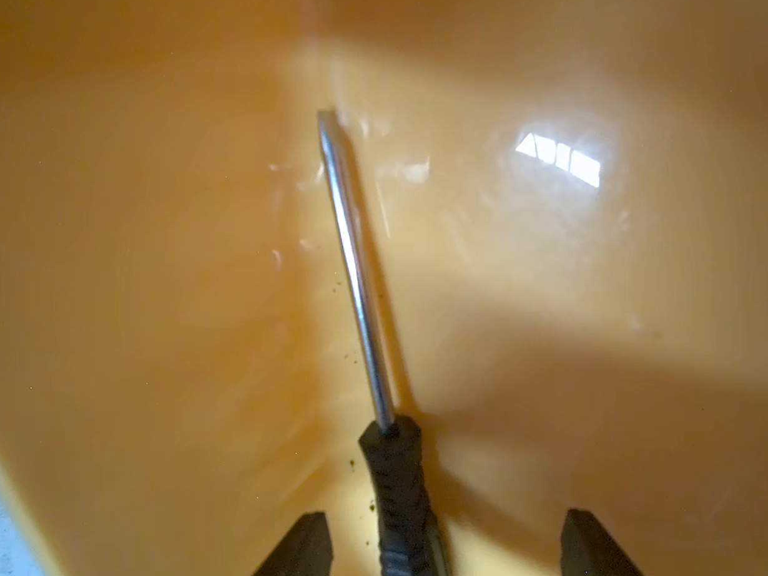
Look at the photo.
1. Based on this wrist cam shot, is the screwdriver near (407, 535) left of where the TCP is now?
yes
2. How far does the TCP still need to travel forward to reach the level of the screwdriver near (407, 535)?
For the fingertips to be even with the screwdriver near (407, 535), the arm must advance 0.4 in.
